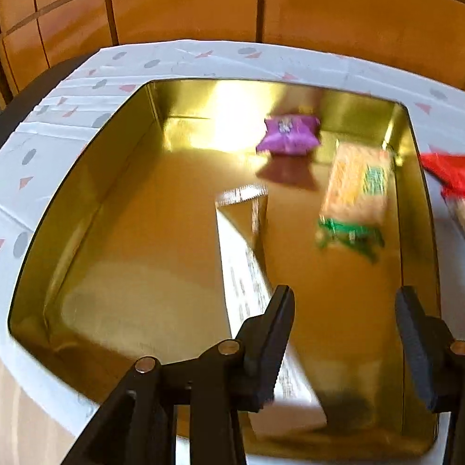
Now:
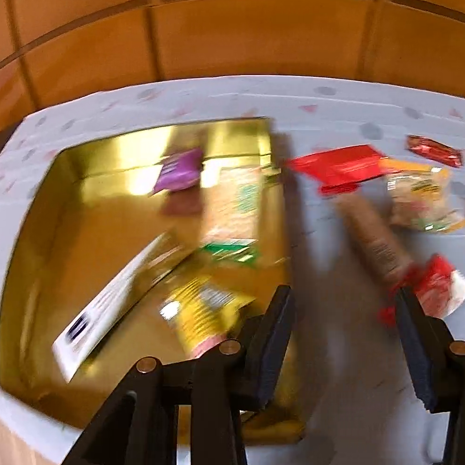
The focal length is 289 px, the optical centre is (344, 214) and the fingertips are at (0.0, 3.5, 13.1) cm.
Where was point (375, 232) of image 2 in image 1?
out of view
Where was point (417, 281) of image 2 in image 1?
out of view
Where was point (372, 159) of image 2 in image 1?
out of view
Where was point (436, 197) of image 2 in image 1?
out of view
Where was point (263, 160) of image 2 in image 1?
[383, 146]
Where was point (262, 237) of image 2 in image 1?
[385, 225]
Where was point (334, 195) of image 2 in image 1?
[455, 199]
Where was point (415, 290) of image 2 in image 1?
out of view
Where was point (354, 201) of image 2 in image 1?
out of view
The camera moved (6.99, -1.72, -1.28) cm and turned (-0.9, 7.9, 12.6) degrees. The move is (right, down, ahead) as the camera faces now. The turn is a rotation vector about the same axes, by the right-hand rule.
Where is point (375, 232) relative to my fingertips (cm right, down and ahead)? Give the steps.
Same point in image 1: out of view, so can't triangulate
Depth by eye ≈ 24.1 cm
Right of the camera = (x - centre x) · depth / focal length = (375 - 344) · 24.1 / 289 = 2.6 cm
Down from the camera = (y - centre y) · depth / focal length = (232 - 214) · 24.1 / 289 = 1.5 cm
From the fingertips = (right, down, depth) - fingertips = (2.6, 1.5, 24.1) - (0.0, 3.5, 13.1) = (2.6, -2.0, 11.0) cm
Would closing now pinch that exact spot? no
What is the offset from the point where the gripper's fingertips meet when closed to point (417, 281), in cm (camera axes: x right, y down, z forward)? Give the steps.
Same point in image 1: out of view, so can't triangulate
Depth by eye ≈ 22.8 cm
Right of the camera ≈ 6.0 cm
Down from the camera ≈ 5.5 cm
From the fingertips = (right, down, depth) - fingertips = (6.0, 5.5, 22.8) - (0.0, 3.5, 13.1) = (6.0, 2.0, 9.7) cm
Would closing now pinch that exact spot? no
